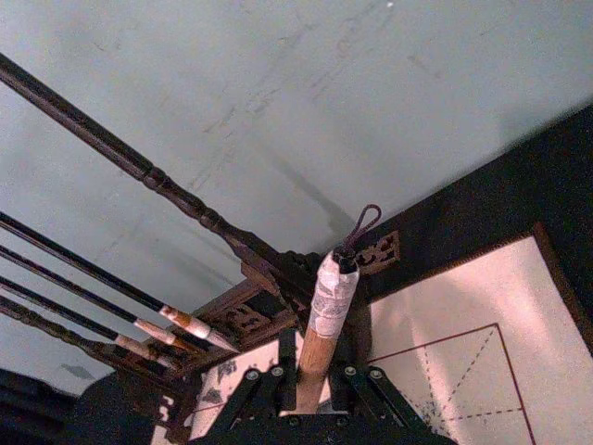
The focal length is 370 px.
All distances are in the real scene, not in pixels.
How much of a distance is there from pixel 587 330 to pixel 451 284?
8.7 cm

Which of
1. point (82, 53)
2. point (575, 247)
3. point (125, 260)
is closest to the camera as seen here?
point (575, 247)

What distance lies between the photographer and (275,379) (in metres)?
0.142

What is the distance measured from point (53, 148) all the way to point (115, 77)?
0.119 meters

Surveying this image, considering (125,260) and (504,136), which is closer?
(504,136)

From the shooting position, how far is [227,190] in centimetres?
37.2

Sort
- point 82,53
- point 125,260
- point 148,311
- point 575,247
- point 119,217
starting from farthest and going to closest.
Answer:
1. point 148,311
2. point 125,260
3. point 119,217
4. point 82,53
5. point 575,247

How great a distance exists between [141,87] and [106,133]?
0.126 m

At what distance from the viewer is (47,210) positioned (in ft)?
1.390

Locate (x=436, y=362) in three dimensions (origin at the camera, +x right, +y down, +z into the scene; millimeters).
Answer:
(93, 91, 238)

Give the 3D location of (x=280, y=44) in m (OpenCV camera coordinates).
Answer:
(-0.010, -0.132, 0.267)

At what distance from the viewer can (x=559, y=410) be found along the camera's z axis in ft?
0.582

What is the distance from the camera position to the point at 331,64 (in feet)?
0.898

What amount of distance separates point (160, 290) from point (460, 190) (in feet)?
1.349

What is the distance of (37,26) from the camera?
27.5cm

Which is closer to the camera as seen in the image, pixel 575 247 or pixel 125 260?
pixel 575 247

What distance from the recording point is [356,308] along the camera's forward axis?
295 mm

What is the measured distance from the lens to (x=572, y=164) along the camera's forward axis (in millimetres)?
252

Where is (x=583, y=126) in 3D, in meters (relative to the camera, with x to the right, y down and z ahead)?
(0.211, -0.070, 0.263)

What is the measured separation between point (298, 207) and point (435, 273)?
6.07 inches

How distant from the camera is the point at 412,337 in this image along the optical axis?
26.2 centimetres

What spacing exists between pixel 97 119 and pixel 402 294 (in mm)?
307

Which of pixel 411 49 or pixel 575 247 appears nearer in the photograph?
pixel 575 247
